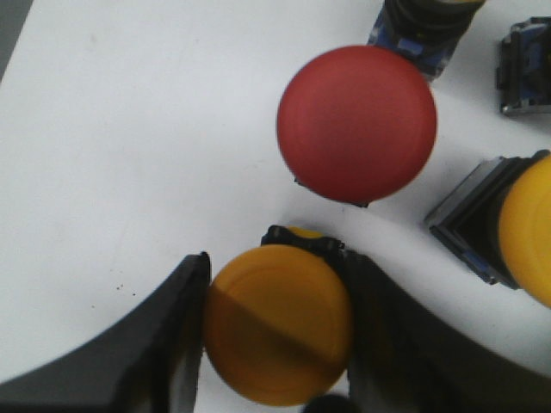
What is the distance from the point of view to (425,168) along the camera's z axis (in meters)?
0.171

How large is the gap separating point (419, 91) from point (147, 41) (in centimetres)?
13.5

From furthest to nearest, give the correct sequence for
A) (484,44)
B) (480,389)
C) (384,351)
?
(484,44) → (384,351) → (480,389)

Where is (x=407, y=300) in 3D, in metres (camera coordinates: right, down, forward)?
(0.030, 0.026, 0.096)

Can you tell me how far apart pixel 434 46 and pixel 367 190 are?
72mm

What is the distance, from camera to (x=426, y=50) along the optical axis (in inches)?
5.76

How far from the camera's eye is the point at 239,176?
7.15 inches

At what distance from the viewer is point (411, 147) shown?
99 millimetres

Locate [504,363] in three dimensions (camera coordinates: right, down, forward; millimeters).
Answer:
(39, 30, 72)

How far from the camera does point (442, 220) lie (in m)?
0.147

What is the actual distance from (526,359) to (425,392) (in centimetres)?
12.4

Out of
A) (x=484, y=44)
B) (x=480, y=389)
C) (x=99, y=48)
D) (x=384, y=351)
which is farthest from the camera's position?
(x=99, y=48)

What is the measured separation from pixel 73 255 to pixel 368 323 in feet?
0.476

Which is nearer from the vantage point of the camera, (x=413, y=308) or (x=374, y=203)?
(x=413, y=308)

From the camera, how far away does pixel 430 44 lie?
14.3 cm

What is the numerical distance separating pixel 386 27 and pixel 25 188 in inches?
6.70

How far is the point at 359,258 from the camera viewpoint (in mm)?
119

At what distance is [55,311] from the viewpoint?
191 mm

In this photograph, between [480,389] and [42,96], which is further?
[42,96]

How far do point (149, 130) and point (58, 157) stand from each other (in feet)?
0.147

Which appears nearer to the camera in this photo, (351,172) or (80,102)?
(351,172)

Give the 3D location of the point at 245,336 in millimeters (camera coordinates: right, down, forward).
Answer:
(-7, 36, 103)

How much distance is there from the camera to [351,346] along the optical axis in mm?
105
